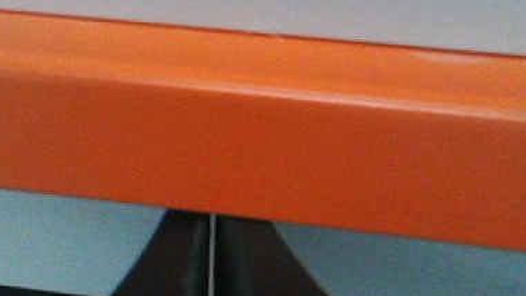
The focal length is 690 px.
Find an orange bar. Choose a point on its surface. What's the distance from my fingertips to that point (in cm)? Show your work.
Where the fingertips would meet: at (211, 238), depth ≈ 12.0 cm
Orange bar: at (507, 152), depth ≈ 9.7 cm
Ahead = object depth - fingertip depth = 9.7 - 12.0 = -2.3 cm
Right of the fingertips ≈ 4.1 cm
Down from the fingertips ≈ -1.8 cm
Straight-line distance = √(ahead² + right² + down²) = √((-2.3)² + 4.1² + (-1.8)²) = 5.0 cm
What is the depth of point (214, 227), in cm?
10.9
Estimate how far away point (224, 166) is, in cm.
10.2
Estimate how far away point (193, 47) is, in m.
0.112
